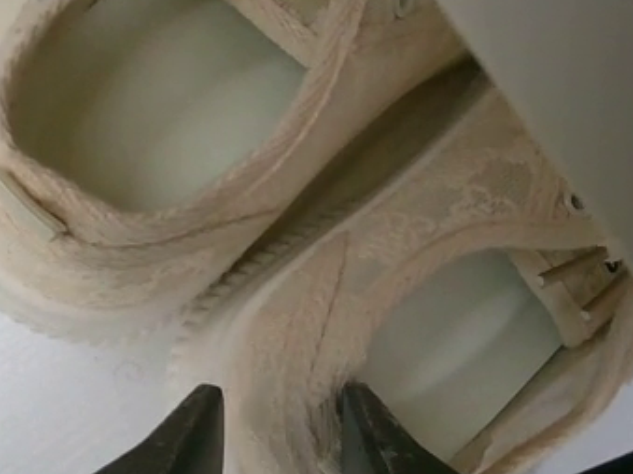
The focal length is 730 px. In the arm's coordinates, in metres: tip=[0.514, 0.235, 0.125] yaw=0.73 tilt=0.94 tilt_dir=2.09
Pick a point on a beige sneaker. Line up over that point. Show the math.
Beige sneaker: at (176, 86)
Where the gripper would land: (279, 401)
Offset right in the image ≈ -0.017 m
Offset up in the image ≈ 0.074 m
Image right, in the arm's axes = (cos(yaw), sin(yaw)) = (cos(0.73), sin(0.73)) = (0.745, 0.667)
Image up, in the arm's axes = (-sin(yaw), cos(yaw)) = (-0.667, 0.745)
Move = offset right × image right + offset up × image up = -0.017 × (0.745, 0.667) + 0.074 × (-0.667, 0.745) = (-0.062, 0.044) m
Target = tip + move = (0.514, 0.235) + (-0.062, 0.044) = (0.452, 0.279) m
Length of the move = √((-0.062)² + 0.044²) = 0.076 m
Lined up to begin with (within 0.02 m)? 0.076 ≥ 0.02, so no
